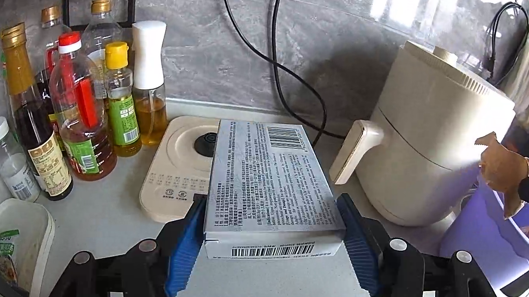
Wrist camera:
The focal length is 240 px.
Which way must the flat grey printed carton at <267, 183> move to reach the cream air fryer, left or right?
right
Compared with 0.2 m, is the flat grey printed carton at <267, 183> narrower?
yes
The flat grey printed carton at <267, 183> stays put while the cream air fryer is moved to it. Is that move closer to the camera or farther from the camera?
closer
